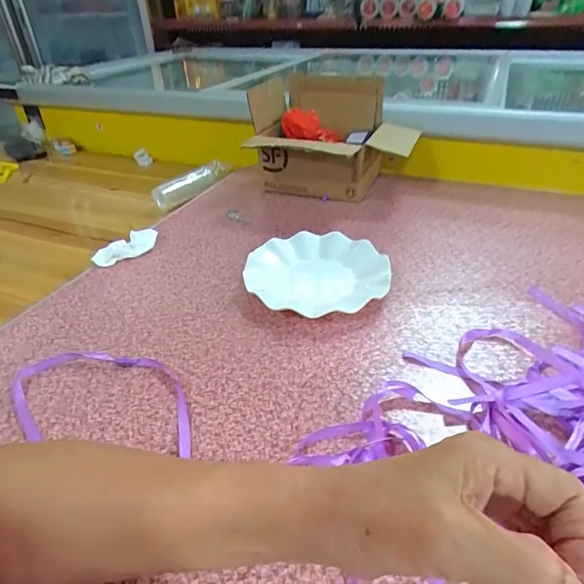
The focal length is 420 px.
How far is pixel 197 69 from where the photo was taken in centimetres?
189.9

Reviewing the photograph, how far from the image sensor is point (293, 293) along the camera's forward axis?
514 millimetres

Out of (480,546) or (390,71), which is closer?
(480,546)

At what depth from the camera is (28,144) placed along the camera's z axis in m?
1.200

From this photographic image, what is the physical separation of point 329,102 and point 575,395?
632 mm

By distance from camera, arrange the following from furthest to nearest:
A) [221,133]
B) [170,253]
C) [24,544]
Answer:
1. [221,133]
2. [170,253]
3. [24,544]

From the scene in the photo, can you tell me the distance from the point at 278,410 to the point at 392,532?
0.746 feet

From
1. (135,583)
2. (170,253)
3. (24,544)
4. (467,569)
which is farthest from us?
(170,253)

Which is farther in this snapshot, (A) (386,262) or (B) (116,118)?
(B) (116,118)

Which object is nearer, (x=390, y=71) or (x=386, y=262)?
(x=386, y=262)

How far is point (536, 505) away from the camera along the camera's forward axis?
0.184m

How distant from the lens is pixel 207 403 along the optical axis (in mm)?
398

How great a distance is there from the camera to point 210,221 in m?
0.712

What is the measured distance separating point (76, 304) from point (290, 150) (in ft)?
1.304

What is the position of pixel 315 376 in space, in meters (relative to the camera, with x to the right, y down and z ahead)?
(0.023, 0.085, 0.420)

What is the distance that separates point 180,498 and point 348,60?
1.837m

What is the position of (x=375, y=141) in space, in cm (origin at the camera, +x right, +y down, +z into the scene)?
(14.0, -25.4, 70.5)

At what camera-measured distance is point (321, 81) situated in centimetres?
76.4

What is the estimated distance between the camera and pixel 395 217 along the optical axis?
0.685 m

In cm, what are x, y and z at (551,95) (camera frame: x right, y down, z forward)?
(100.4, -75.9, 161.4)

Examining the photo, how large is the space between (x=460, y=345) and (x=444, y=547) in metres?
0.316

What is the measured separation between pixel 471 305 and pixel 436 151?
0.405 metres

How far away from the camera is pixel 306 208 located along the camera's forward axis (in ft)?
2.395
